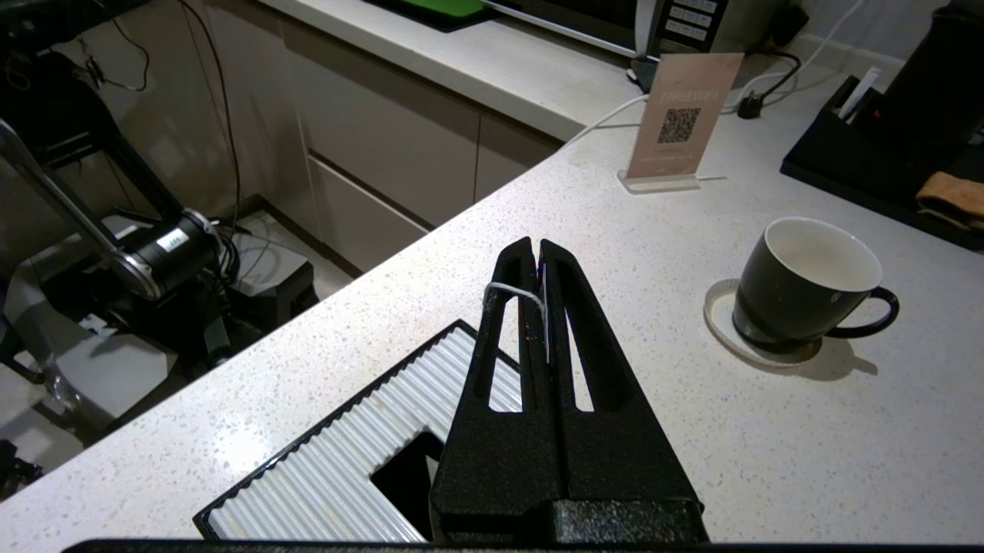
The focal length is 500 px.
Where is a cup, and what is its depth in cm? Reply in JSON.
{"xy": [803, 284], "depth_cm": 37.9}
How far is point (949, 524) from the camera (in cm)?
35.3
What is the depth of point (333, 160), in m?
1.282
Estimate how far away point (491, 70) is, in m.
0.831
